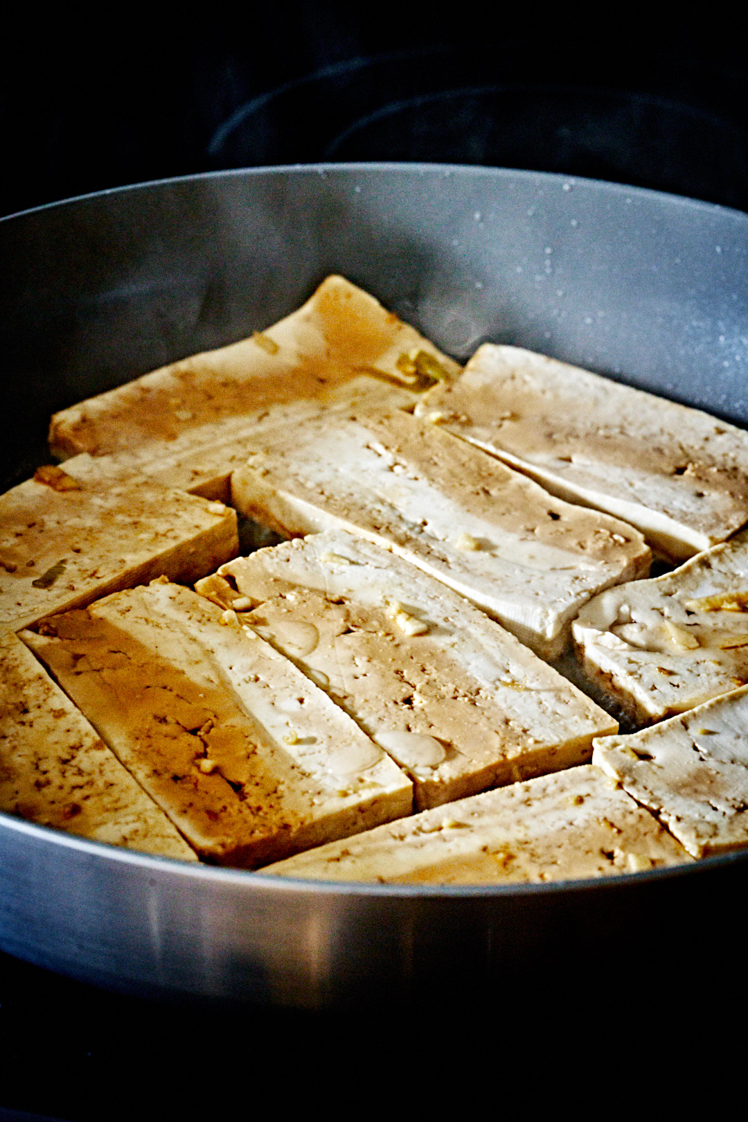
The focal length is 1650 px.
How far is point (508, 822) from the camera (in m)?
0.359
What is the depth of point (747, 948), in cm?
31.7
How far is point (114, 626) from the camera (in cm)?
40.6
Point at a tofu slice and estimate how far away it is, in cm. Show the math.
Position in the image: (505, 838)
Opposite edges: (266, 868), (659, 825)
Apparent span = √((659 - 266)² + (868 - 825)²) = 395 px
Real span ≈ 8.5 cm
Distance from the camera = focal length · real span / apparent span = 1650 · 8.5 / 395 = 35.5 cm
